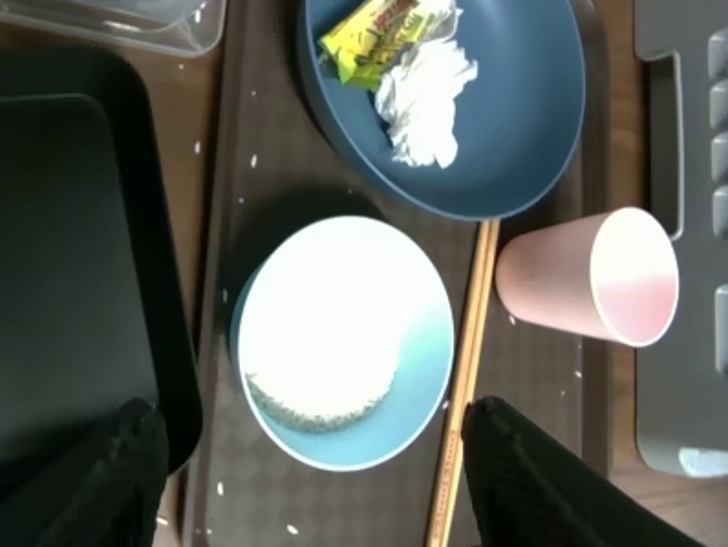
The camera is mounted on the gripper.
In the photo, compared with the pinkish-white cup, is the bowl at pixel (518, 107) down or up? -> Up.
Which lateral direction should the end effector move to line up with the pinkish-white cup? -> Right.
is the bowl at pixel (518, 107) on the right of the claw? -> Yes.
